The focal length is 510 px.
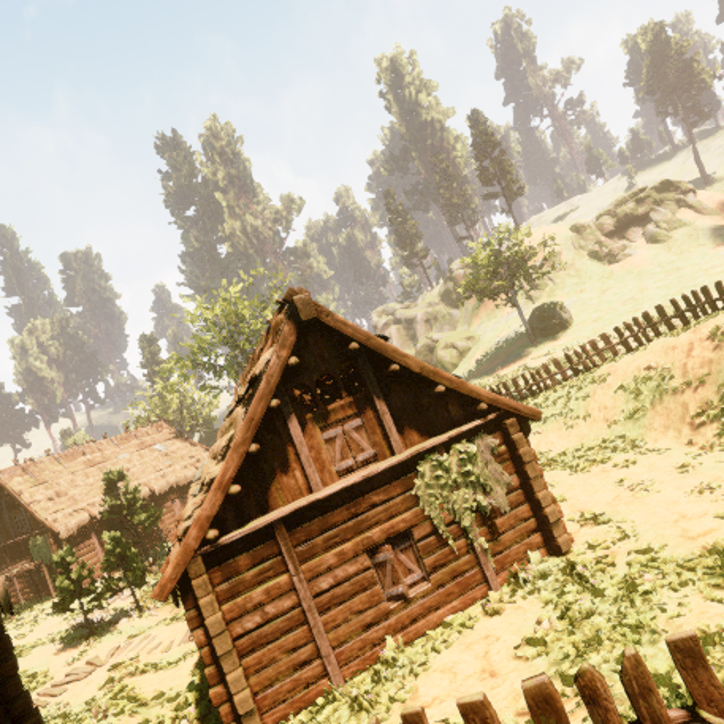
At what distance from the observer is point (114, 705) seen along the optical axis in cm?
1208

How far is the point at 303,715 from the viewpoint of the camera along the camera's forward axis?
9.71 m

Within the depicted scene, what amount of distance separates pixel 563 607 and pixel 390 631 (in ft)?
11.7

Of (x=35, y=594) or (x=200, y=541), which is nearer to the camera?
(x=200, y=541)

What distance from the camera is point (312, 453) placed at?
1126cm

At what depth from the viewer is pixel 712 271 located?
37.8 metres

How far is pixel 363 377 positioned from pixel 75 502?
84.3ft

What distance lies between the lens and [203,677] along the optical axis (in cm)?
1313

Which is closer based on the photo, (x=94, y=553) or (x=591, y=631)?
(x=591, y=631)

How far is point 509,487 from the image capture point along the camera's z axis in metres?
12.2

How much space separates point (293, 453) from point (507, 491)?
17.0 ft

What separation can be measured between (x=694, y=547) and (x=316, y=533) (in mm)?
7622

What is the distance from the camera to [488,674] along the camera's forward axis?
8843 millimetres

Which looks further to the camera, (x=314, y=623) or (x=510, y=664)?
(x=314, y=623)

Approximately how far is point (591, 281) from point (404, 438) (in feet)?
149

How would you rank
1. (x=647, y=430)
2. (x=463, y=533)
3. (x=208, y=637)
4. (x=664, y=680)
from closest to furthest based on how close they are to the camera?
1. (x=664, y=680)
2. (x=208, y=637)
3. (x=463, y=533)
4. (x=647, y=430)

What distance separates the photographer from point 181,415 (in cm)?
6054

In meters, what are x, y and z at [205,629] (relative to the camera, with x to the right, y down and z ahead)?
(-3.01, 5.13, 9.74)

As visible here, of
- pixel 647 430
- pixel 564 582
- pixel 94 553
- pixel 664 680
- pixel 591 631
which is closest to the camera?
pixel 664 680

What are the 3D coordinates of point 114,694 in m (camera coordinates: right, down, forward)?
(-6.34, 8.52, 13.01)

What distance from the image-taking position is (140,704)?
41.4 ft

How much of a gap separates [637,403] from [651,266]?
107 feet

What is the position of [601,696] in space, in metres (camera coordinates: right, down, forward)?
(2.04, 2.86, 4.38)
